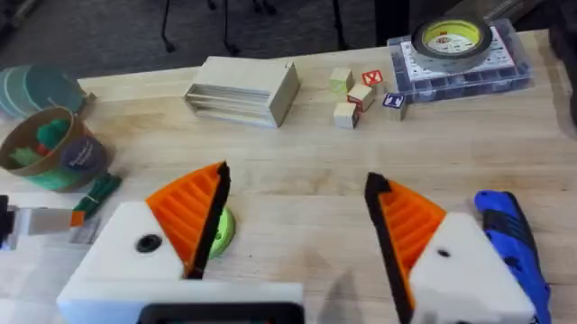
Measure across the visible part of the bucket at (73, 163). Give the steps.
Actual size ≈ 15.9 cm
Edges: (21, 122), (79, 186)
Size in the image = √((79 - 21)² + (186 - 122)²) = 86 px
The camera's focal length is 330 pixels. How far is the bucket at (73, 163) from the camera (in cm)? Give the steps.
Depth = focal length × actual size / size in the image = 330 × 15.9 / 86 = 61.0 cm
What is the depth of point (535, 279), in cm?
32.4
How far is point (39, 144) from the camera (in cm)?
60.8
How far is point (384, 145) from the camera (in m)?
0.50
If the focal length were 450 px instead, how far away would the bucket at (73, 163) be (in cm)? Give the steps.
Depth = focal length × actual size / size in the image = 450 × 15.9 / 86 = 83.2 cm
